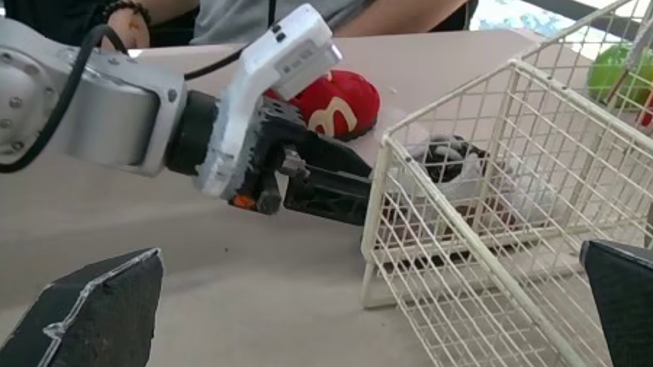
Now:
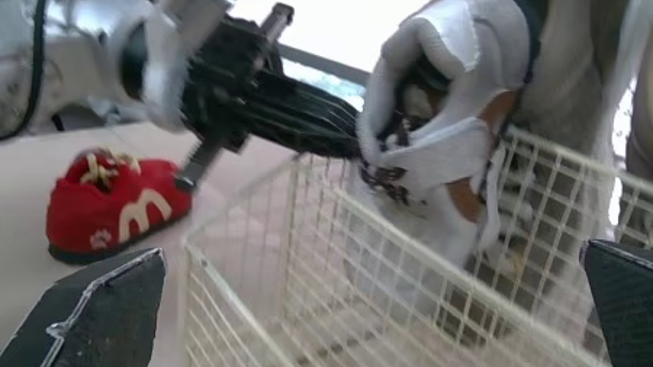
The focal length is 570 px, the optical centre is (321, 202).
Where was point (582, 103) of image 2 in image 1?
out of view
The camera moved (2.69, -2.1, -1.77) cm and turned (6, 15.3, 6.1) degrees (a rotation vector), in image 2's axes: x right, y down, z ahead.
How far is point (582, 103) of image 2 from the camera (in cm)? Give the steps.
Same point in image 1: out of view, so can't triangulate
Depth ~ 24.8 cm
